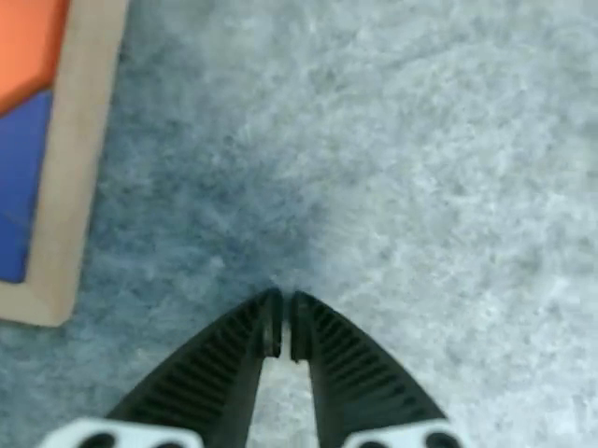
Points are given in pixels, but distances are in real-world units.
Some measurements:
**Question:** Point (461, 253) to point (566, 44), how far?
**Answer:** around 6 cm

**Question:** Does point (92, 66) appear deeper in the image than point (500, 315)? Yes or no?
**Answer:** no

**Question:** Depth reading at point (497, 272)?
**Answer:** around 12 cm

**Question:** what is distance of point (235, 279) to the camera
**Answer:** around 12 cm

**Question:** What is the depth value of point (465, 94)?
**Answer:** around 12 cm

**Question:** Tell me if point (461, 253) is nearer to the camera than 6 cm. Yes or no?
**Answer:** no

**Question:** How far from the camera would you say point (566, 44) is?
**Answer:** around 12 cm

